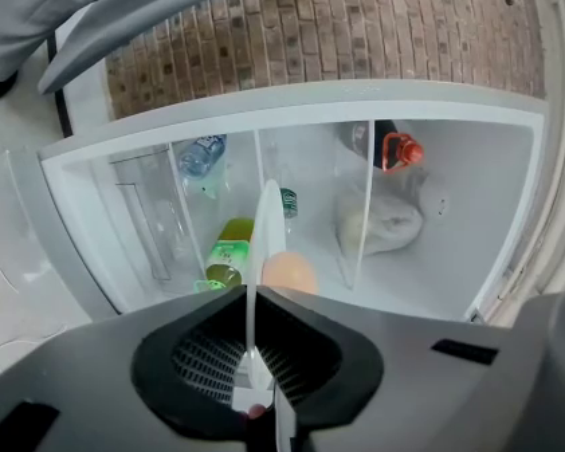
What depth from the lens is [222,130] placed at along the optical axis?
7.06 inches

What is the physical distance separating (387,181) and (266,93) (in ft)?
1.906

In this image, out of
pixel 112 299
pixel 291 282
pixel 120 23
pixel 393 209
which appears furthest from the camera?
pixel 393 209

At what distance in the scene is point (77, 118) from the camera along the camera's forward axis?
1.804 feet

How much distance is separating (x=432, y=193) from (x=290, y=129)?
42.1cm

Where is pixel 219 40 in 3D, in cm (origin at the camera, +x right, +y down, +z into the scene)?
(-20.2, -63.5, 49.7)

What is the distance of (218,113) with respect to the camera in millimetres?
169

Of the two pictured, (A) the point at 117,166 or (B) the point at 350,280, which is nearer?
(A) the point at 117,166

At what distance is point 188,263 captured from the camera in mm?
492

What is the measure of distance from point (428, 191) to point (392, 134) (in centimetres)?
26.7

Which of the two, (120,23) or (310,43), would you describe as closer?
(120,23)

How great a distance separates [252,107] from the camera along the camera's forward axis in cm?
16.8

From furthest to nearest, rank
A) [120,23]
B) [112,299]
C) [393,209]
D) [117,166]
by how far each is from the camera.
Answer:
[393,209], [112,299], [117,166], [120,23]

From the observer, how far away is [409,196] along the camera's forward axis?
54.0 centimetres

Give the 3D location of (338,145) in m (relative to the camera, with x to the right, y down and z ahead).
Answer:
(0.180, -0.243, 0.593)

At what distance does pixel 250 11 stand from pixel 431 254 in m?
0.933

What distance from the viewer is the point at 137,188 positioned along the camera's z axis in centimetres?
35.2

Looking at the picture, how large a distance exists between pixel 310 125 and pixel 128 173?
0.505 metres

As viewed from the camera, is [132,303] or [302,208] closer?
[132,303]

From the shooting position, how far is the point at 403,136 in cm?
28.8

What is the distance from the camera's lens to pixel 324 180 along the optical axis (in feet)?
2.149

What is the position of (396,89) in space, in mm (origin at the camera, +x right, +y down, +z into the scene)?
(114, -124, 157)

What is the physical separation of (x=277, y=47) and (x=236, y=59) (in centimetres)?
14.8
